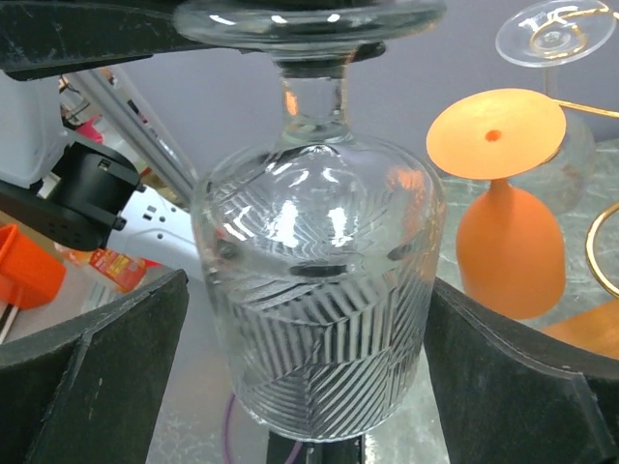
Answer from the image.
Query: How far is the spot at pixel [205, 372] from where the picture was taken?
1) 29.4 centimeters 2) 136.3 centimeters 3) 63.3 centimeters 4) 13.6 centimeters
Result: 3
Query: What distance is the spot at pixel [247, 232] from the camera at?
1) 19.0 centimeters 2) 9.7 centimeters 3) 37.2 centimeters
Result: 2
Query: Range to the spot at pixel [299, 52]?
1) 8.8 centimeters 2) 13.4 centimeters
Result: 1
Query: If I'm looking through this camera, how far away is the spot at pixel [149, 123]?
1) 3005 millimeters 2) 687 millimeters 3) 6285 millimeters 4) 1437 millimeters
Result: 2
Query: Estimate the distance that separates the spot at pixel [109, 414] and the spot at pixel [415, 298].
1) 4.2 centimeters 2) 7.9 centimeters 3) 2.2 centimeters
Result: 2
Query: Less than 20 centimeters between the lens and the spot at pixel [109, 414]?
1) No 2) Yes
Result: 2
